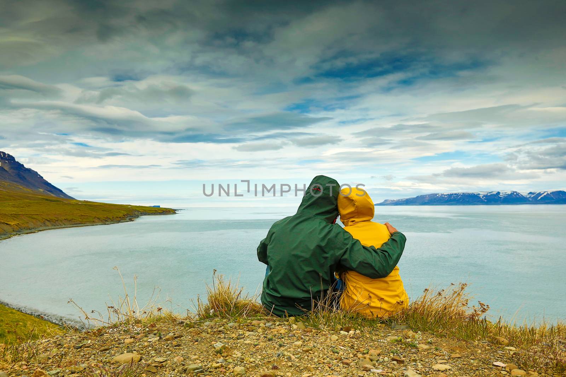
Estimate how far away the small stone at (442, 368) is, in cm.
322.1
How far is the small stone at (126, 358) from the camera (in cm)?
352.7
